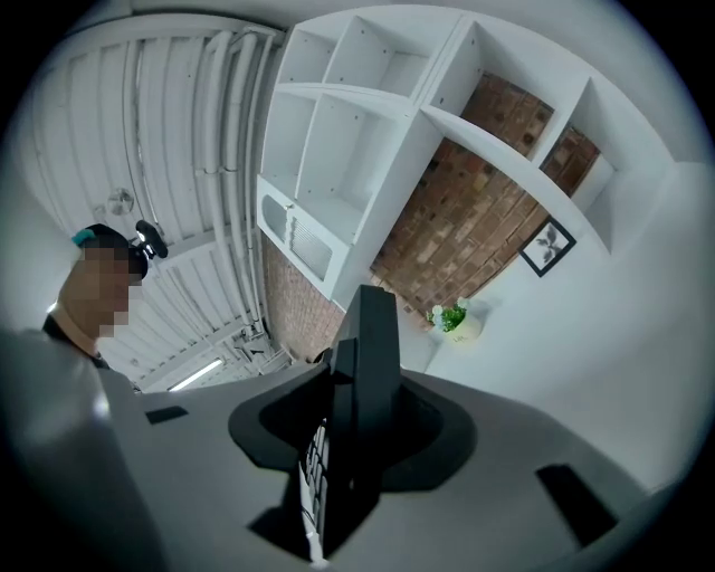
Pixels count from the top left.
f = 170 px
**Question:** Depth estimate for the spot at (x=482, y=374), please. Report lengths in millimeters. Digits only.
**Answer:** 348

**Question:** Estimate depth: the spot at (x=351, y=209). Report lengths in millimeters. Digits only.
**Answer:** 705

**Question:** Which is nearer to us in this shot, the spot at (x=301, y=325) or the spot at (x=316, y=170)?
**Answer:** spot at (x=316, y=170)

